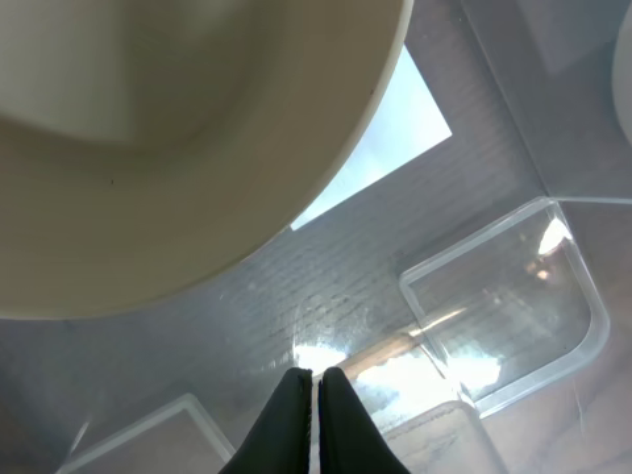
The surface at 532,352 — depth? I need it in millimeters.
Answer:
189
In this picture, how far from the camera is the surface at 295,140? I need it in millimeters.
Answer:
109
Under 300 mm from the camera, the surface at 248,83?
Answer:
yes
